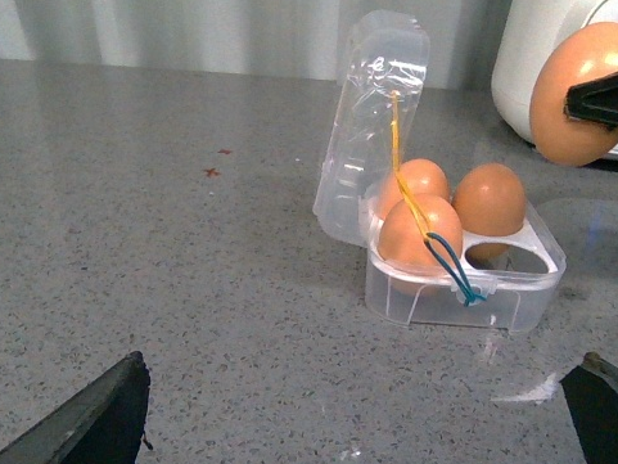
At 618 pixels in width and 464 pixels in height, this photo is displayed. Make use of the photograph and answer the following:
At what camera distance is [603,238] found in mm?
362

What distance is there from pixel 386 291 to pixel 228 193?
0.172m

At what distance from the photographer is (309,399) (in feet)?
0.711

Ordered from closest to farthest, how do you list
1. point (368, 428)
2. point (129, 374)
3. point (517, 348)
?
point (129, 374), point (368, 428), point (517, 348)

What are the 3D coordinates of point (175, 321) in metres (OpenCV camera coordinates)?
(-0.067, 0.045, 0.256)

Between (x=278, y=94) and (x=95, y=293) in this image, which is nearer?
(x=95, y=293)

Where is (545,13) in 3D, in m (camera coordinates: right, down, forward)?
(0.205, -0.189, 0.453)

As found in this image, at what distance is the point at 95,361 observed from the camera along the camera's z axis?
23.0cm

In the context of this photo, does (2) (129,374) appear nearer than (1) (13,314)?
Yes

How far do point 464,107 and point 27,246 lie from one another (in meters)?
0.518

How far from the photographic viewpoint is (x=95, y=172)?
0.409m

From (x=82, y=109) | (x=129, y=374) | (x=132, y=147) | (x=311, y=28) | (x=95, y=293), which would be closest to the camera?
(x=129, y=374)

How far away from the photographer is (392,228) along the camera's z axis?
263 mm

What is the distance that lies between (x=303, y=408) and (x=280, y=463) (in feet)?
0.093

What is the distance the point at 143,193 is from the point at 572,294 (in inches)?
11.68

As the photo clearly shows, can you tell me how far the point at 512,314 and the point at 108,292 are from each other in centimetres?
21.4

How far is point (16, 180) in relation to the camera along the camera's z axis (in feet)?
1.279

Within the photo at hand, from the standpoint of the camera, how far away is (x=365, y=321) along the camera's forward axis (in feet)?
0.869

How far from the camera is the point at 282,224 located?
1.148 ft

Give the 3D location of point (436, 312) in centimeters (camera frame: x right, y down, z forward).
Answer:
(6.5, 4.2, 26.1)

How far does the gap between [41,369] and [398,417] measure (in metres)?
0.158

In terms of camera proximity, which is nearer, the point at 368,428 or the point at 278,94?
the point at 368,428

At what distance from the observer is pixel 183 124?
20.62 inches
